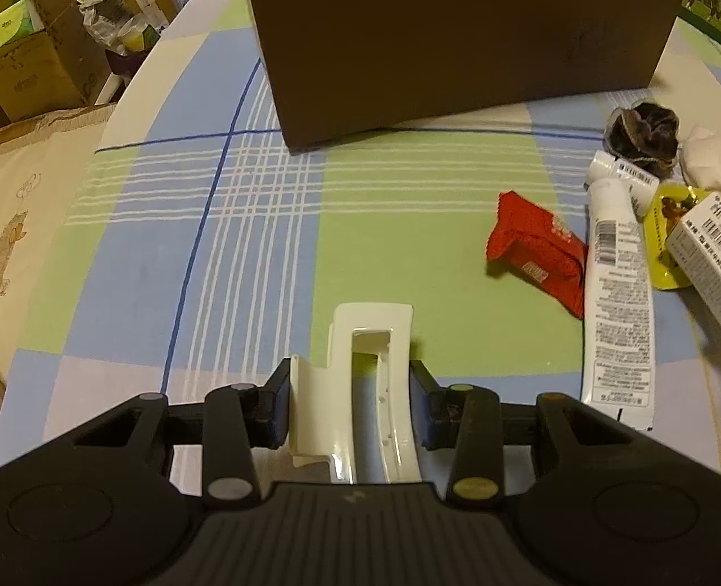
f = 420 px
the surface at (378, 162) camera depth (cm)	25.4
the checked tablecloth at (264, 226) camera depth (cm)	23.4
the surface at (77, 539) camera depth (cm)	4.2
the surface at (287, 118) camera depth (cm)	23.5
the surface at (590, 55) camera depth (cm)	24.4
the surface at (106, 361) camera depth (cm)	19.5
